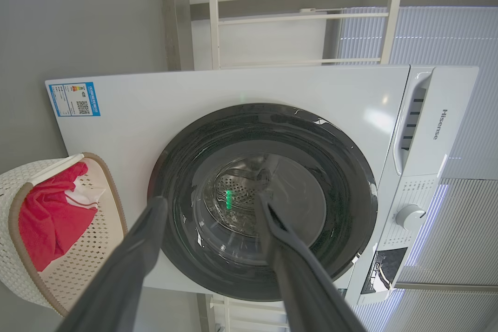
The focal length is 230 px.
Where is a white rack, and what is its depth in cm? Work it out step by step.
Location: (392, 13)
Opposite edges: (210, 34), (394, 34)
Span in the image = 394 − 210 = 184 px
Actual span ≈ 71.9 cm
Distance from the camera = focal length × actual span / span in the image = 230 × 71.9 / 184 = 89.9 cm
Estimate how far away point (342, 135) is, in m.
0.361
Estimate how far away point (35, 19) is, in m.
0.439
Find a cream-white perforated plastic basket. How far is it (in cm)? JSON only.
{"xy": [78, 268], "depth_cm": 49.3}
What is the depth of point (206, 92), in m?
0.397
